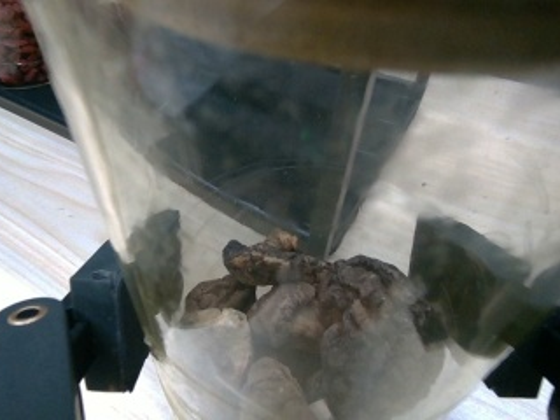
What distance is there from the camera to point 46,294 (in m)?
0.173

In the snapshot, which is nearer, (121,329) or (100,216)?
(121,329)

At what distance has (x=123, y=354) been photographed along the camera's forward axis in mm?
70

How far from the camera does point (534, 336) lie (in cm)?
7.4

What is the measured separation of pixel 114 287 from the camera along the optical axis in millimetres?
68

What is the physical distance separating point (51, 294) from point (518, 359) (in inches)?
7.19

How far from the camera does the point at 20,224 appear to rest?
7.98 inches

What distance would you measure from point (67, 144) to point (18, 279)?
11.5 cm

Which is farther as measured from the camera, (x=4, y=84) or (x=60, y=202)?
(x=4, y=84)

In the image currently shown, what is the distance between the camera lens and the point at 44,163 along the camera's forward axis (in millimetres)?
241

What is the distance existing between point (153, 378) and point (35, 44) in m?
0.259

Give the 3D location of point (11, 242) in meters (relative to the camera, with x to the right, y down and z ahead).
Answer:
(-0.143, 0.017, 0.194)

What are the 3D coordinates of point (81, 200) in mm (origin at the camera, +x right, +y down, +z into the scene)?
(-118, -6, 220)

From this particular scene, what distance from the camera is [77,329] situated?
0.216ft

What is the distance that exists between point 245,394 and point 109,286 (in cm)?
3.1

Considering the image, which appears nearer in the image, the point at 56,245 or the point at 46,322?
the point at 46,322

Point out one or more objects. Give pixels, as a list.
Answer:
- jar (310, 263)

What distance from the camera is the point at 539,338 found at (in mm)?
74
